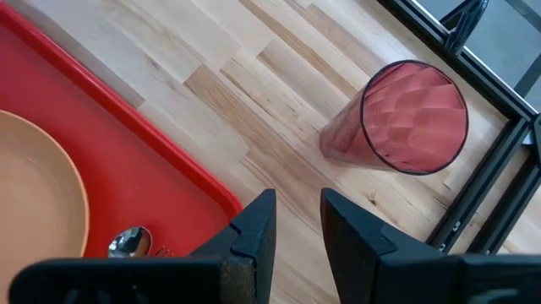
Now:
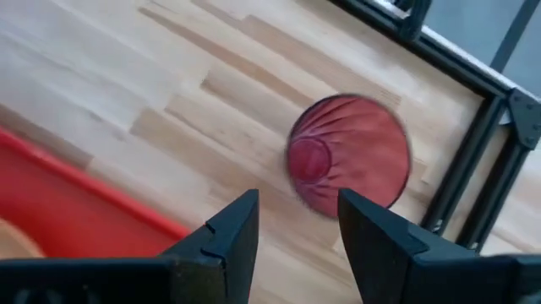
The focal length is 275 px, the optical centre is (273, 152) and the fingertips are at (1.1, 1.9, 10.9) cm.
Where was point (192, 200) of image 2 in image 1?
[228, 158]
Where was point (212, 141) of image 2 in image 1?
[258, 107]
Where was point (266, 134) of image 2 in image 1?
[310, 112]
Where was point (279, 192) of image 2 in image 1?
[313, 168]
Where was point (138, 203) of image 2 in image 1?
[179, 149]
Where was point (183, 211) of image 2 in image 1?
[217, 166]
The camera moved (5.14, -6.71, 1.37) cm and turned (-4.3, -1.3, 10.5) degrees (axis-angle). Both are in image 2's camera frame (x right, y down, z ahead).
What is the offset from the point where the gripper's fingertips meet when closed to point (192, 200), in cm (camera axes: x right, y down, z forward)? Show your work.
Match in image 1: (228, 158)
Lens distortion: small
Without the rotation = (228, 158) rotated by (4.3, 1.3, -10.5) degrees = (234, 145)
Disparity in y = 145 - 200 = -55 px
Pixels from centre = 145 - 152 = -7 px
Depth = (focal length * move down - pixels from centre * move ahead) / disparity = (275 * (-6.71) - (-7) * 1.37) / (-55) = (-1845.25 - (-9.59)) / (-55) = -1835.66 / (-55) = 33.4 cm
Right of the camera = (x - centre x) * depth / focal length = (192 - 273) * 33.4 / 275 = -9.8 cm
Down from the camera = (y - centre y) * depth / focal length = (200 - 152) * 33.4 / 275 = 5.8 cm
Offset = (right, down, depth) - fingertips = (-9.8, 5.8, 33.4) - (1.1, 1.9, 10.9) = (-10.9, 3.9, 22.5) cm
If I closed now, would that point be between the fingertips? no
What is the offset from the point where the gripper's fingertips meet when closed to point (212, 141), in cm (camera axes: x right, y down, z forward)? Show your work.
Match in image 1: (258, 107)
Lens distortion: small
Without the rotation = (258, 107) rotated by (4.3, 1.3, -10.5) degrees = (254, 89)
Disparity in y = 89 - 141 = -52 px
Pixels from centre = 89 - 152 = -63 px
Depth = (focal length * move down - pixels from centre * move ahead) / disparity = (275 * (-6.71) - (-63) * 1.37) / (-52) = (-1845.25 - (-86.31)) / (-52) = -1758.94 / (-52) = 33.8 cm
Right of the camera = (x - centre x) * depth / focal length = (212 - 273) * 33.8 / 275 = -7.5 cm
Down from the camera = (y - centre y) * depth / focal length = (141 - 152) * 33.8 / 275 = -1.4 cm
Offset = (right, down, depth) - fingertips = (-7.5, -1.4, 33.8) - (1.1, 1.9, 10.9) = (-8.6, -3.3, 22.9) cm
If I closed now, would that point be between the fingertips? no
